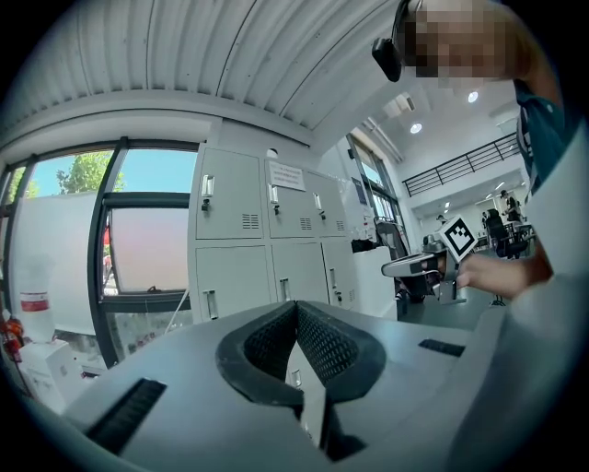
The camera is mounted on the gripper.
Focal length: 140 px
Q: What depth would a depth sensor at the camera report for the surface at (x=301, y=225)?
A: about 0.73 metres
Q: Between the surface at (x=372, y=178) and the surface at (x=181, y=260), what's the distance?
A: about 4.79 metres
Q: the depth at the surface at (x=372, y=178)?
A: about 3.79 metres
